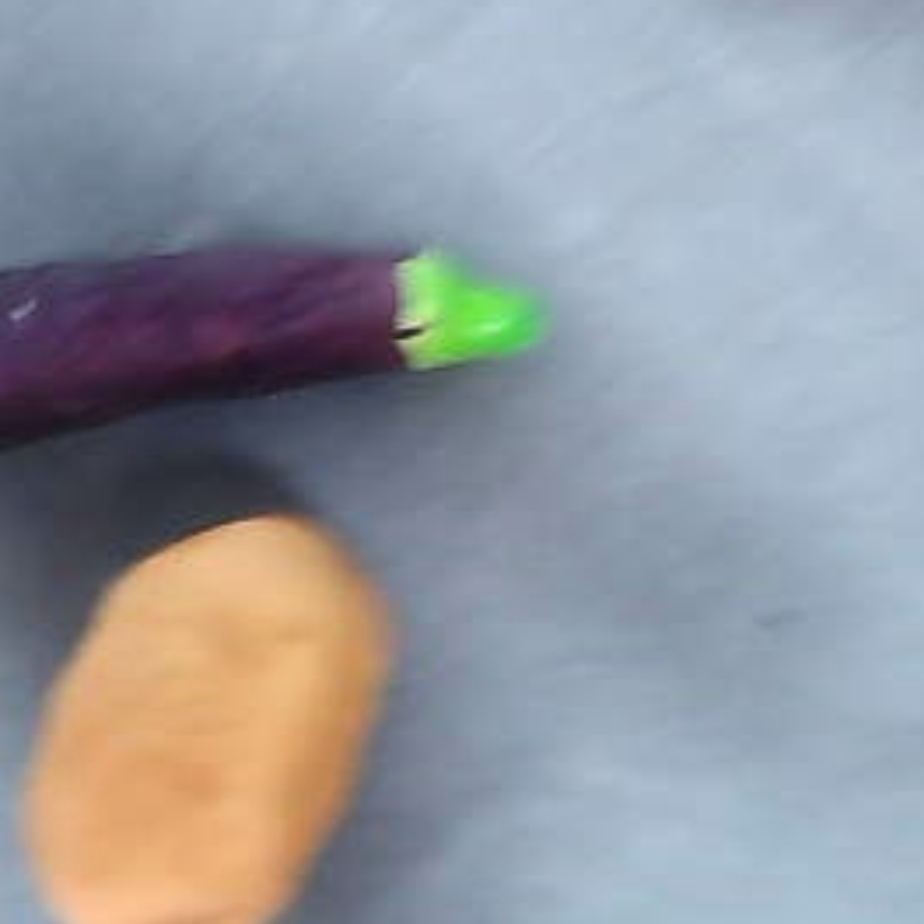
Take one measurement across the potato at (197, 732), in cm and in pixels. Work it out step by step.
True size ≈ 6.5 cm
Edges: (71, 661), (342, 814)
Size in the image = √((342 − 71)² + (814 − 661)²) = 311 px
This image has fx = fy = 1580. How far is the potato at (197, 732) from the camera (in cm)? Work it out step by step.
Distance = focal length × true size / size in the image = 1580 × 6.5 / 311 = 33.0 cm
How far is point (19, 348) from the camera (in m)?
0.353
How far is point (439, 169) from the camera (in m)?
0.390
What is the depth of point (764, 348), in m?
0.364
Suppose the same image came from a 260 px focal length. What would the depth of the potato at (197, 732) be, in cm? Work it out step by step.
Distance = focal length × true size / size in the image = 260 × 6.5 / 311 = 5.4 cm
